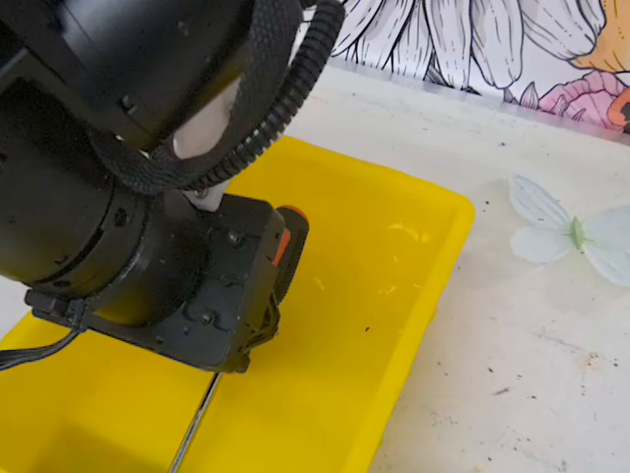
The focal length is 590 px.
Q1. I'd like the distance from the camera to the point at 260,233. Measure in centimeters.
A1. 22.8 cm

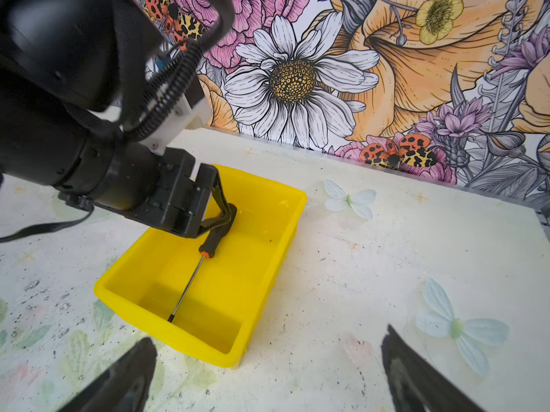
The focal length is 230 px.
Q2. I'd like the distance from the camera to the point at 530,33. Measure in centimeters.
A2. 35.2 cm

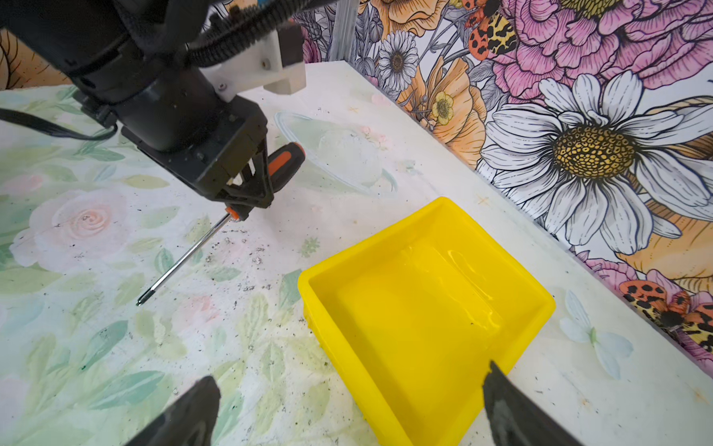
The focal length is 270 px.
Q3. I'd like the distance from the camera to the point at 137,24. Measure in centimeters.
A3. 11.7 cm

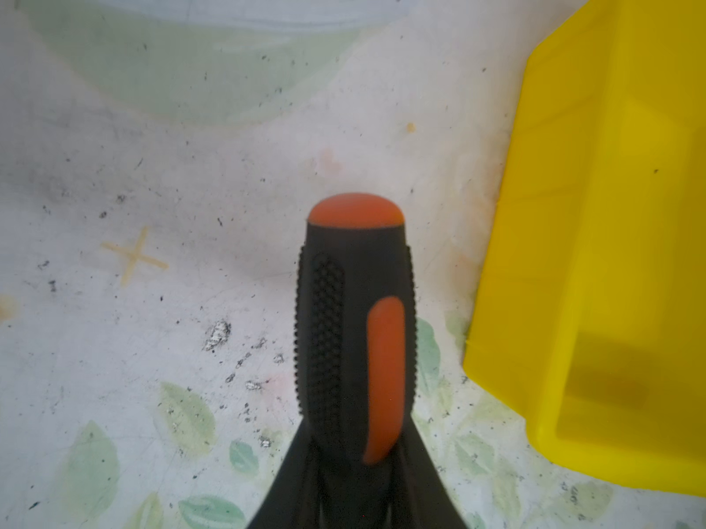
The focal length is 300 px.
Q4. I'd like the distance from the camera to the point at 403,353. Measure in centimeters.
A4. 6.4 cm

